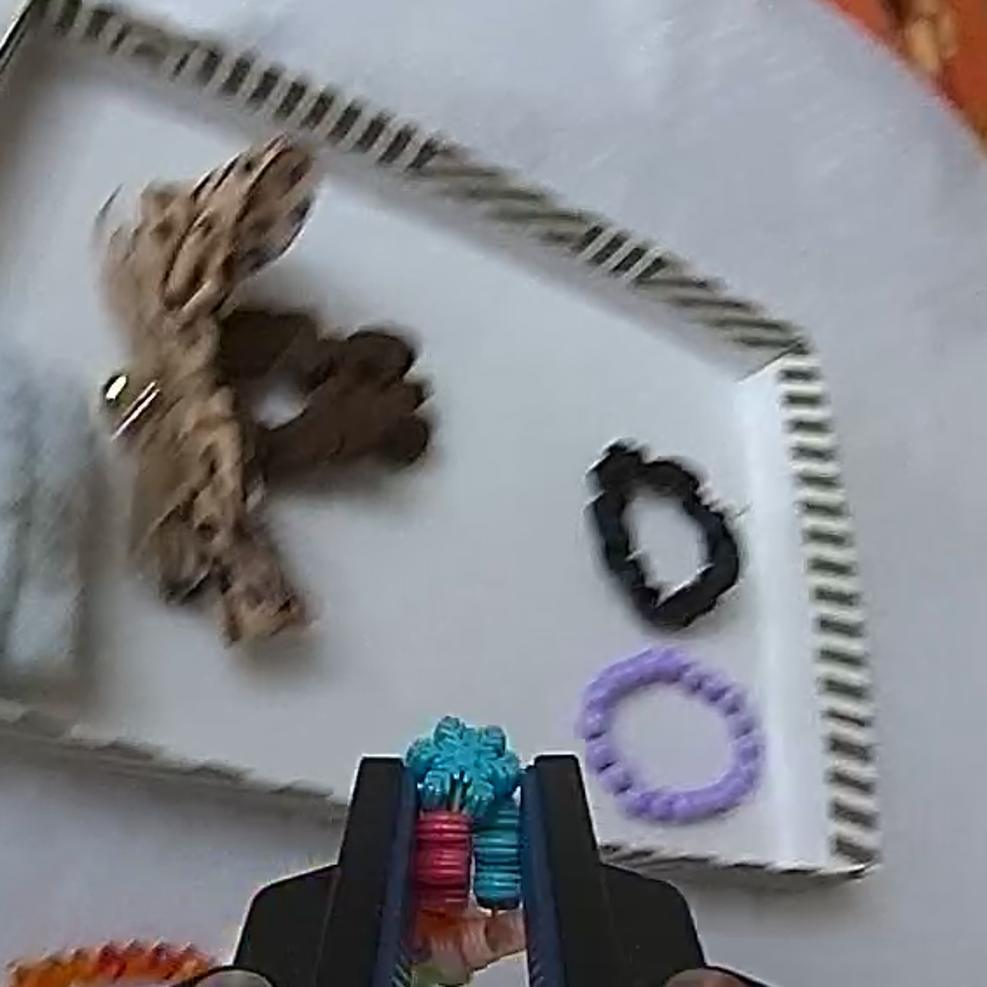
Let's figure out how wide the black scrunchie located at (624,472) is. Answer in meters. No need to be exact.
0.06 m.

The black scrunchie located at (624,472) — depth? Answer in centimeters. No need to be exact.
37 cm.

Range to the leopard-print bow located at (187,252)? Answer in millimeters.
282 mm.

